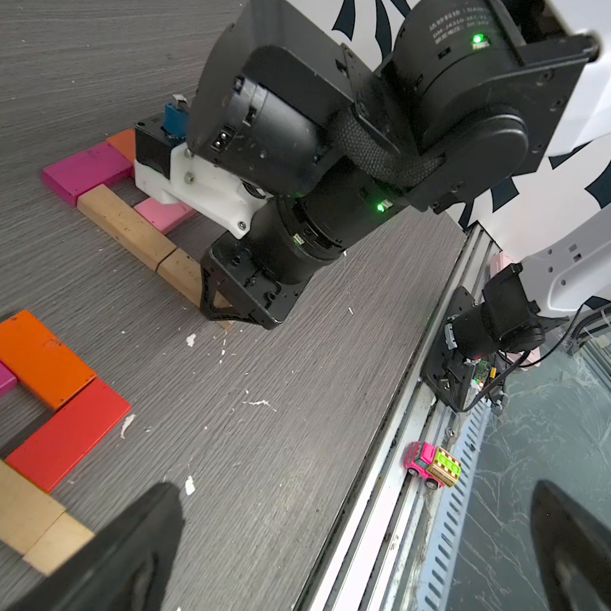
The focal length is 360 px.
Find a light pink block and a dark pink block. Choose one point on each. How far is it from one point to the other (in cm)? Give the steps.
Light pink block: pixel (165, 215), depth ≈ 32.7 cm
Dark pink block: pixel (100, 166), depth ≈ 31.0 cm
Gap across the image ≈ 5.9 cm
Depth gap = 32.7 − 31.0 = 1.7 cm
Distance = √(gap across the image² + depth gap²) = √(5.9² + 1.7²) = 6.1 cm
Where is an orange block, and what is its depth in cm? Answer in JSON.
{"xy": [50, 369], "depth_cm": 23.3}
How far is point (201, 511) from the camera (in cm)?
26.2
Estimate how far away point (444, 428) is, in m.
0.44
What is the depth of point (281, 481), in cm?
30.4
